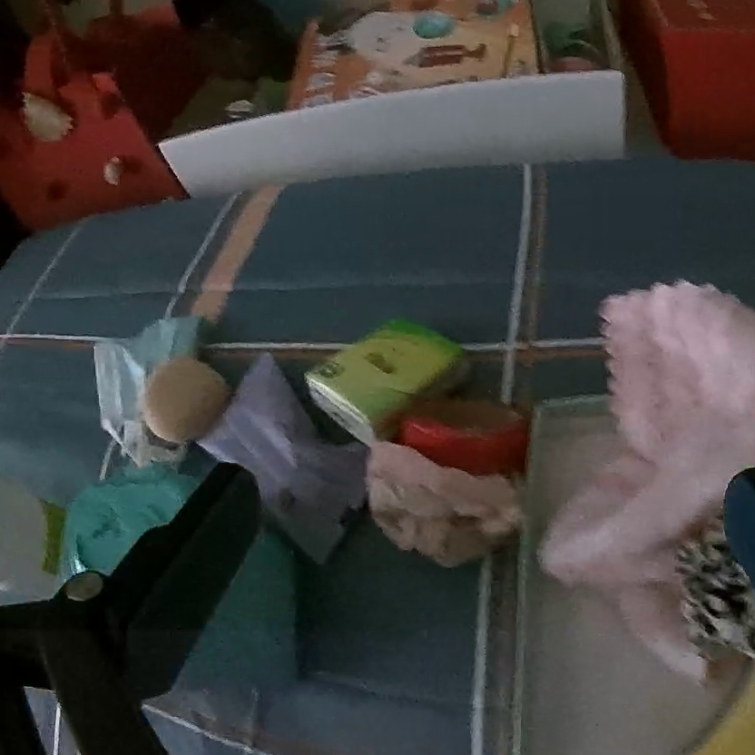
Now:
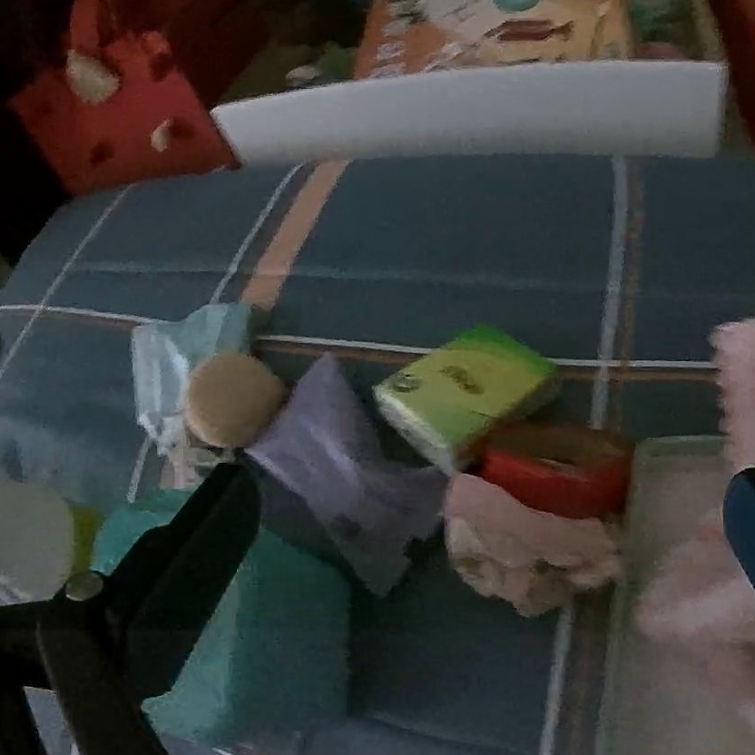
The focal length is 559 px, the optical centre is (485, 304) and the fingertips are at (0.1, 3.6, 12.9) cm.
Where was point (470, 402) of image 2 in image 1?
[387, 382]
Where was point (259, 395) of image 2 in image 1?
[208, 394]
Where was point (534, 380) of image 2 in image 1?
[444, 360]
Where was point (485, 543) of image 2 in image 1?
[402, 498]
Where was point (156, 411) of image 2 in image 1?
[117, 416]
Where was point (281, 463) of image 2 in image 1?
[228, 451]
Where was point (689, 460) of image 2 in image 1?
[583, 419]
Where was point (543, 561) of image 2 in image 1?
[454, 513]
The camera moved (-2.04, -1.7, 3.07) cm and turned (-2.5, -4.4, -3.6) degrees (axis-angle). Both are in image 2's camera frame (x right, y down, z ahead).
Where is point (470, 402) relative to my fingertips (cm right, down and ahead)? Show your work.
Match in image 1: (387, 382)
Lens distortion: small
Corrected for the turn = (387, 382) rotated by (2.5, 4.4, 3.6) degrees = (427, 352)
Disparity in y = 352 - 402 = -50 px
Pixels from centre = 352 - 304 = 48 px
Depth = (focal length * move down - pixels from centre * move ahead) / disparity = (559 * (-1.7) - 48 * 3.07) / (-50) = (-950.3 - 147.36) / (-50) = -1097.66 / (-50) = 22.0 cm
Right of the camera = (x - centre x) * depth / focal length = (470 - 485) * 22.0 / 559 = -0.6 cm
Down from the camera = (y - centre y) * depth / focal length = (402 - 304) * 22.0 / 559 = 3.9 cm
From the fingertips = (right, down, depth) - fingertips = (-0.6, 3.9, 22.0) - (0.1, 3.6, 12.9) = (-0.7, 0.3, 9.1) cm
Would closing now pinch that exact spot? no
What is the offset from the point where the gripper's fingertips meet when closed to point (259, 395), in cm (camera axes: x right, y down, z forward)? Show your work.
Match in image 1: (208, 394)
Lens distortion: noticeable, but triangulation still works here
Corrected for the turn = (208, 394) rotated by (2.5, 4.4, 3.6) degrees = (257, 351)
Disparity in y = 351 - 395 = -44 px
Pixels from centre = 351 - 304 = 47 px
Depth = (focal length * move down - pixels from centre * move ahead) / disparity = (559 * (-1.7) - 47 * 3.07) / (-44) = (-950.3 - 144.29) / (-44) = -1094.59 / (-44) = 24.9 cm
Right of the camera ≈ -10.7 cm
Down from the camera ≈ 4.3 cm
From the fingertips = (right, down, depth) - fingertips = (-10.7, 4.3, 24.9) - (0.1, 3.6, 12.9) = (-10.8, 0.7, 12.0) cm
Would closing now pinch that exact spot? no
